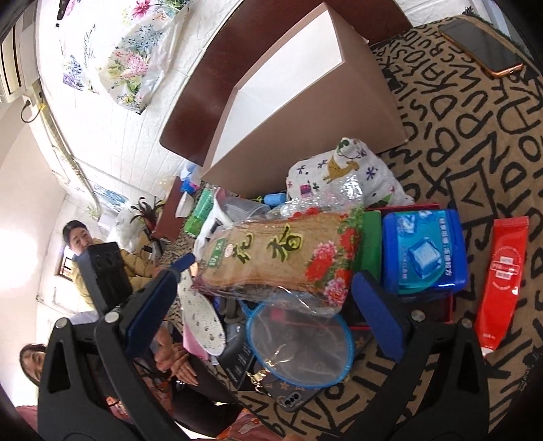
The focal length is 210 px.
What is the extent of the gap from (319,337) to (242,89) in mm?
477

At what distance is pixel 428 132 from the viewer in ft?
0.50

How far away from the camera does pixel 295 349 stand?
15.1 centimetres

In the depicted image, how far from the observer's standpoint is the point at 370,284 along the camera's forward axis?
0.303 feet

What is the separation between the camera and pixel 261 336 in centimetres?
16.8

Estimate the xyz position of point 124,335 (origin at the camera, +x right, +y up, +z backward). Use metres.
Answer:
(-0.053, -0.046, -0.056)

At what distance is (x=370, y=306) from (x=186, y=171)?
84.1 centimetres

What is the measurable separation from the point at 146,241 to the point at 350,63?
4.703ft

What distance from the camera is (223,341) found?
223 millimetres

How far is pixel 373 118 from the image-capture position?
0.15 metres

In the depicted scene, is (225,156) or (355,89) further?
(225,156)

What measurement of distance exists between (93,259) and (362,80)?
1.070 feet

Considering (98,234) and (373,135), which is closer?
(373,135)

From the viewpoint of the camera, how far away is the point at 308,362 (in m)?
0.14

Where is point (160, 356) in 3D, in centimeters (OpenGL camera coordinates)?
(-14.5, -19.9, -21.5)

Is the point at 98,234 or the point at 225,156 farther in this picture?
the point at 98,234

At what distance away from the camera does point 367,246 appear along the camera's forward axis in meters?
0.14
